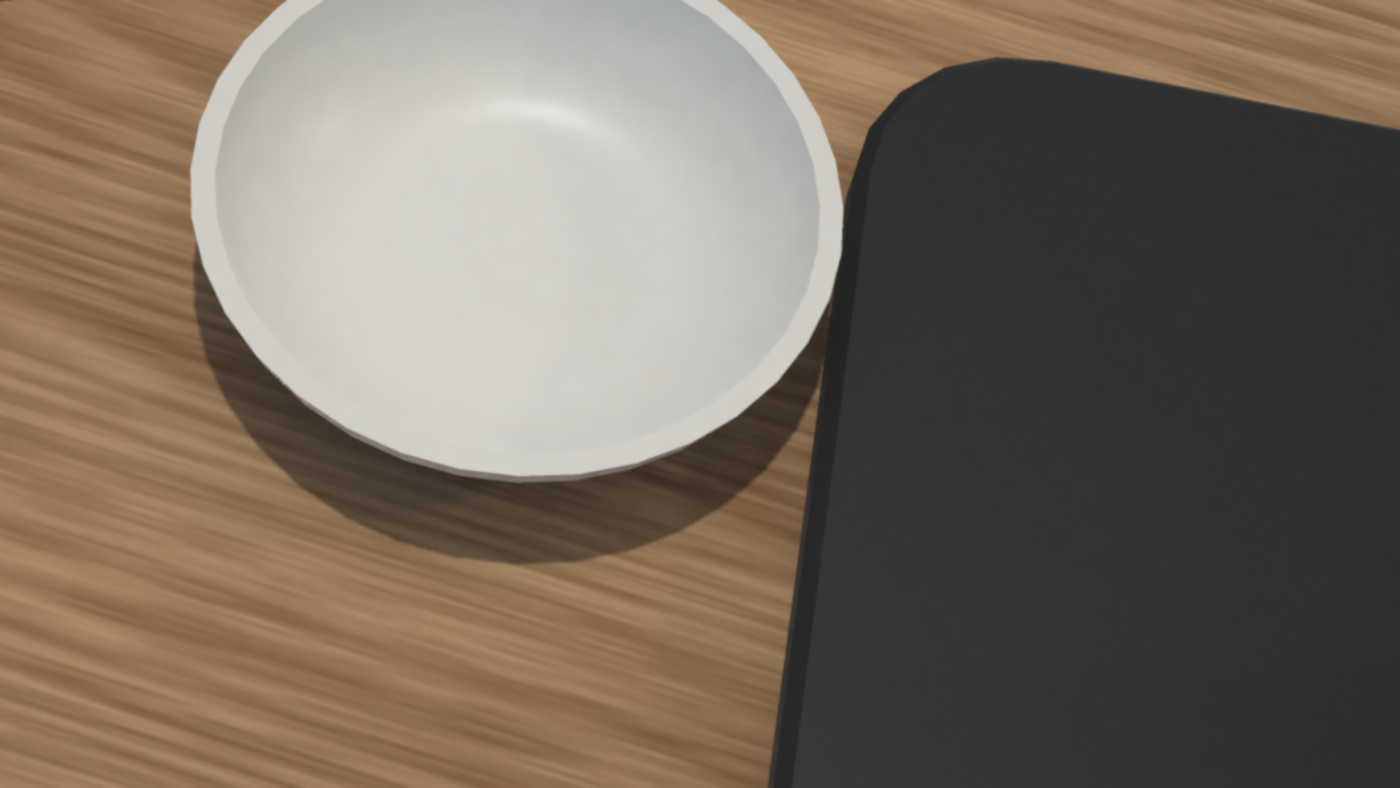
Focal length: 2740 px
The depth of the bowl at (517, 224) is 362 millimeters.
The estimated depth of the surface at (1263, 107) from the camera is 382 millimeters.
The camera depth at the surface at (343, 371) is 343 millimeters.
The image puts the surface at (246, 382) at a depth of 349 millimeters.
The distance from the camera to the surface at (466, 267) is 357 millimeters.
